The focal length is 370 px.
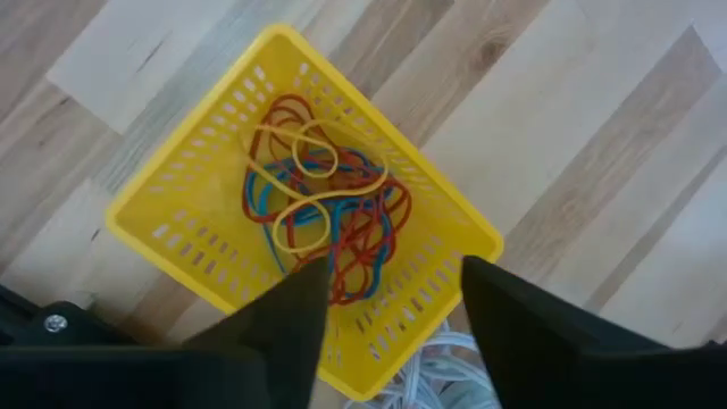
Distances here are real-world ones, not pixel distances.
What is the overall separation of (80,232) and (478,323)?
8.47 inches

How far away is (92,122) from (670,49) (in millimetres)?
366

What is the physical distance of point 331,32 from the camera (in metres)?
0.207

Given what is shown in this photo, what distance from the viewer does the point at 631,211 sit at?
0.270 m

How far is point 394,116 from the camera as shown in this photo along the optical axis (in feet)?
0.731

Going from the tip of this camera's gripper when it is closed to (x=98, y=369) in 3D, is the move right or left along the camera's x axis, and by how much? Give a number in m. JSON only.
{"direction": "left", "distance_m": 0.036}

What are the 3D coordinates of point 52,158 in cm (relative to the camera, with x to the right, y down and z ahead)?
(-16.5, -2.6, 19.1)

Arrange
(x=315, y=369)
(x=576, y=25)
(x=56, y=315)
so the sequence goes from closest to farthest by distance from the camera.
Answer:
1. (x=315, y=369)
2. (x=56, y=315)
3. (x=576, y=25)

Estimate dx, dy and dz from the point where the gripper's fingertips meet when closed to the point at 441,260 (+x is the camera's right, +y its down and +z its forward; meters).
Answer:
(0.033, 0.011, 0.101)

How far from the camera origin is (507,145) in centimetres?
24.1

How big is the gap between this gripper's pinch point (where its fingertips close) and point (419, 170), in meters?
0.079

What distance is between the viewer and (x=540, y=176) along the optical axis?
0.250 metres

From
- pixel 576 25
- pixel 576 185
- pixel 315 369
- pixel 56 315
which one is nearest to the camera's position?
pixel 315 369

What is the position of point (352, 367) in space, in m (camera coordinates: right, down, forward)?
(-0.007, 0.085, 0.196)

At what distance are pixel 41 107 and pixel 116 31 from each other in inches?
2.15

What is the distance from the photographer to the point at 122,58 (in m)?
0.189

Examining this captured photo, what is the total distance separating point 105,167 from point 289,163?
9.8cm

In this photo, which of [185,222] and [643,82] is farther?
[643,82]

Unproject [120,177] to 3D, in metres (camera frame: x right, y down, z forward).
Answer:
(-0.134, -0.016, 0.199)

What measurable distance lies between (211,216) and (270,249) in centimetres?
3.8

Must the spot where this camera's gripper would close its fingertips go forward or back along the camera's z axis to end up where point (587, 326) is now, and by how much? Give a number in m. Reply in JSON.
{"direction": "back", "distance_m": 0.045}

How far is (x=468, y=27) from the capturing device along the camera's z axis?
0.222 meters

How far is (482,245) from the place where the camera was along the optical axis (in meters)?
0.192

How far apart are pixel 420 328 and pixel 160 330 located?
154 mm

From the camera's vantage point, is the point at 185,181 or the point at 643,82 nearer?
the point at 185,181

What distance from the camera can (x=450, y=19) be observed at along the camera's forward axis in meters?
0.219

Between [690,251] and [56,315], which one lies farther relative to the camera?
[690,251]
